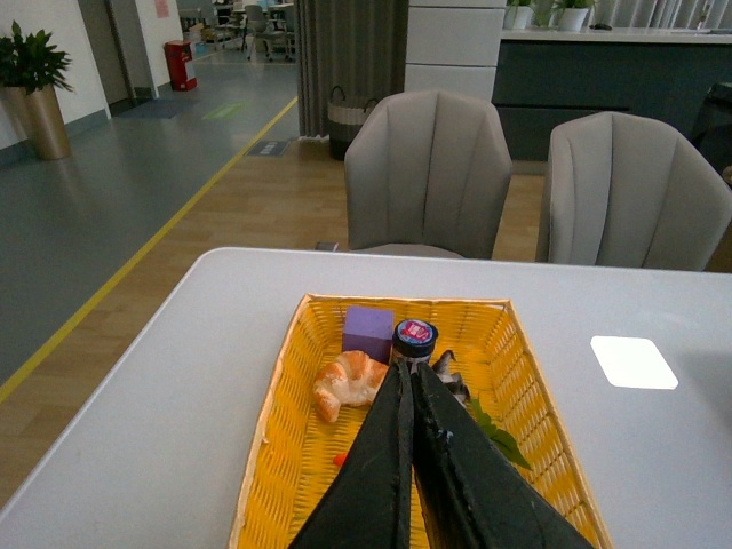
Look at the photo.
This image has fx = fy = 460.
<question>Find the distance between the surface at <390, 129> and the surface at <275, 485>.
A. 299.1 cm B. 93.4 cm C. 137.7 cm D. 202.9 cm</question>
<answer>B.</answer>
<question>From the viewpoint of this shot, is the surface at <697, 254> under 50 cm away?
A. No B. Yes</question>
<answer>A.</answer>
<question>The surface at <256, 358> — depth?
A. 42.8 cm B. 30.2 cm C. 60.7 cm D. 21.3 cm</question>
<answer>C.</answer>
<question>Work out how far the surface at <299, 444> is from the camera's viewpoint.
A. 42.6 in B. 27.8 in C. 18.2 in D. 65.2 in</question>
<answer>C.</answer>
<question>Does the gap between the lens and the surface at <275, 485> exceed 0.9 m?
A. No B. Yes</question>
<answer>A.</answer>
